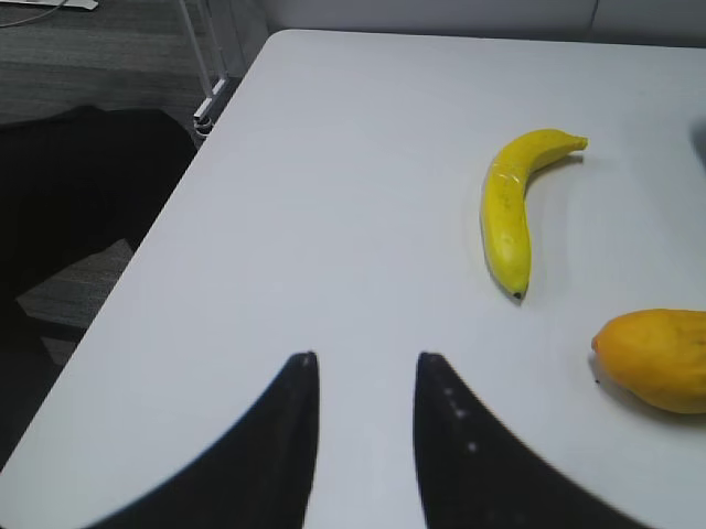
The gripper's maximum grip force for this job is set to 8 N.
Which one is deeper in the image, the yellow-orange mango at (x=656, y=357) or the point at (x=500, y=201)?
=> the point at (x=500, y=201)
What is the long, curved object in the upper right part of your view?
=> It is a yellow banana.
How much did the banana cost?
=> Can't tell from the photo.
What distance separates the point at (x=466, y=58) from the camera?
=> 54.6 cm
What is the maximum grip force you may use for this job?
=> The maximum grip force for this job is 8 N.
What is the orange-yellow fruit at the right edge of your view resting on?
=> On a white table.
